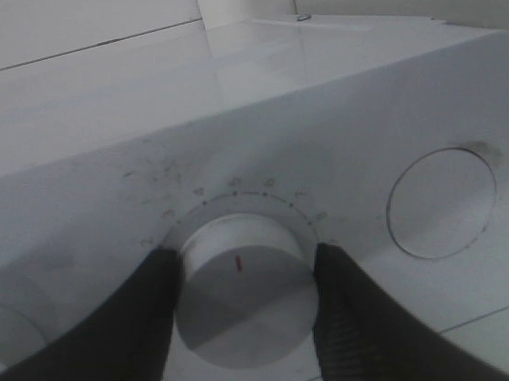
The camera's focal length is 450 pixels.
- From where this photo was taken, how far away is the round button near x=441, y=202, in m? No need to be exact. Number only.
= 0.13
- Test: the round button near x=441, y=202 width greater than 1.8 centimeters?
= Yes.
